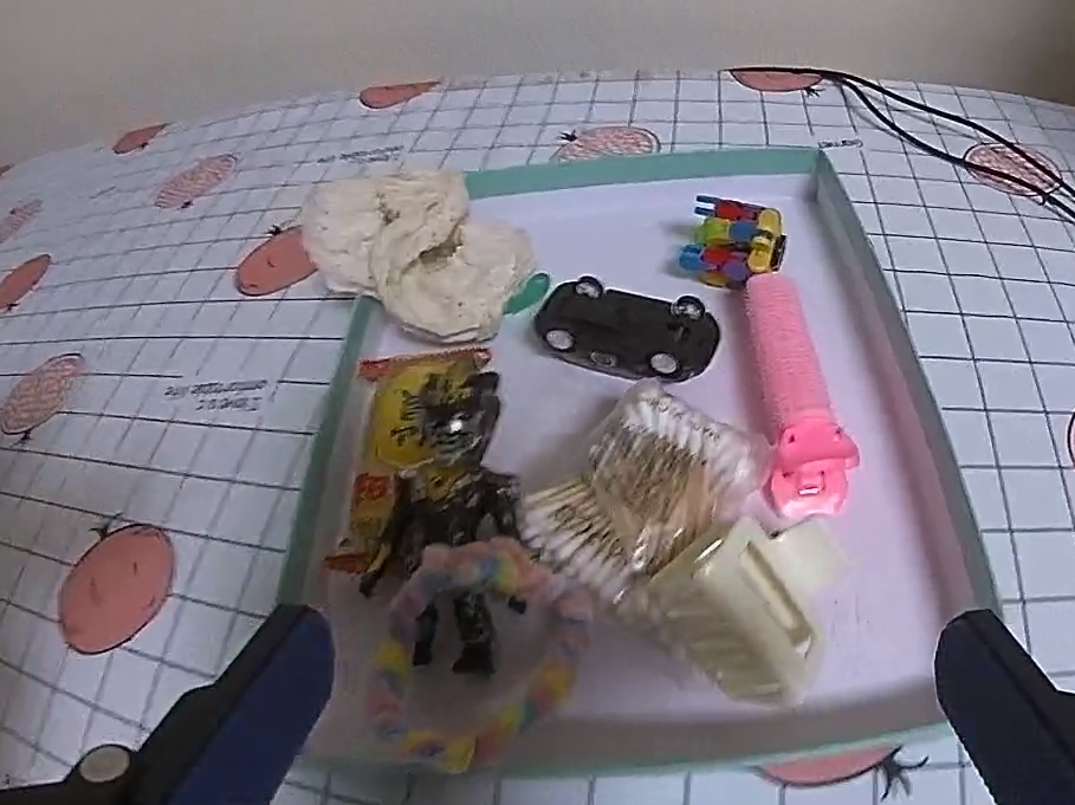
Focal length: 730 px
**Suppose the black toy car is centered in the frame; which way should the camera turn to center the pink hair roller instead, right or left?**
right

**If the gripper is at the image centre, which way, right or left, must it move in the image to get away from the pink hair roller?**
left

